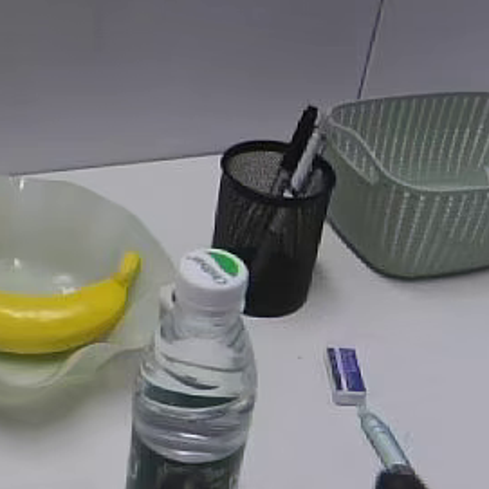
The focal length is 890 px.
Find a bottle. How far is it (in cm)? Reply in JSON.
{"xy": [193, 405], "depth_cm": 40.9}
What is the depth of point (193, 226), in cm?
72.2
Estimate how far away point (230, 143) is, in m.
0.838
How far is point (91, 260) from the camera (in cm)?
63.6
